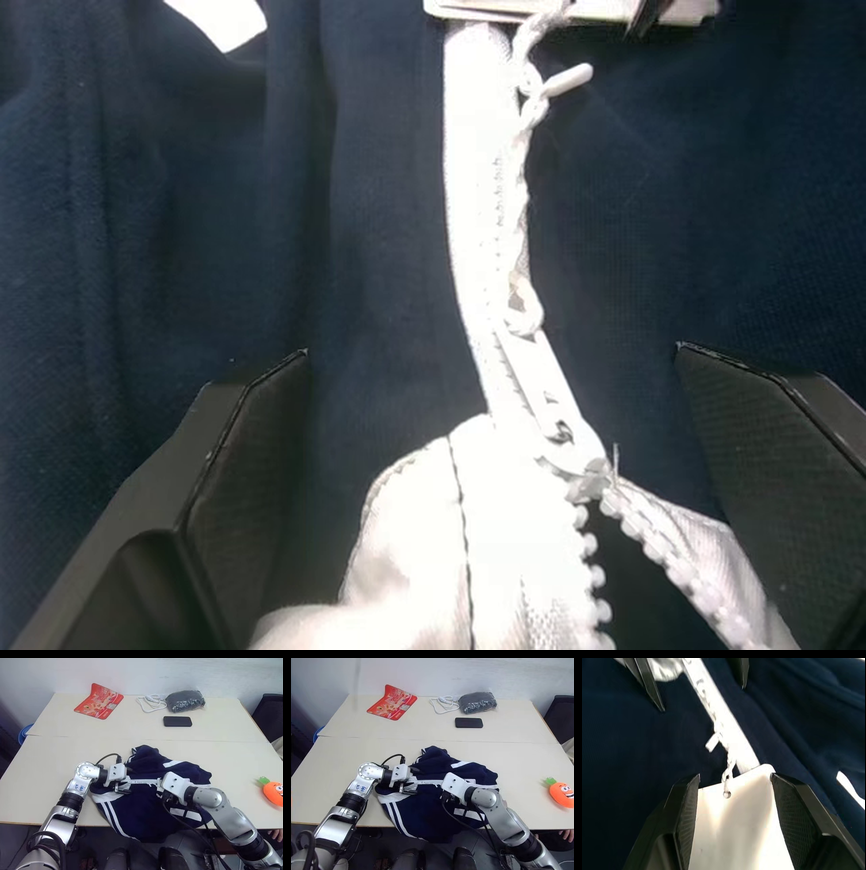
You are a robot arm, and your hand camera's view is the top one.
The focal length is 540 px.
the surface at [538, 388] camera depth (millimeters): 92
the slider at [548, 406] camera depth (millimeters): 91
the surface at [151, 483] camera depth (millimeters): 62
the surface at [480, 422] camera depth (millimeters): 92
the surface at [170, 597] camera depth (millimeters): 59
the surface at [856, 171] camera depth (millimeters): 97
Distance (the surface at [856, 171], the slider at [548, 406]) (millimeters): 73
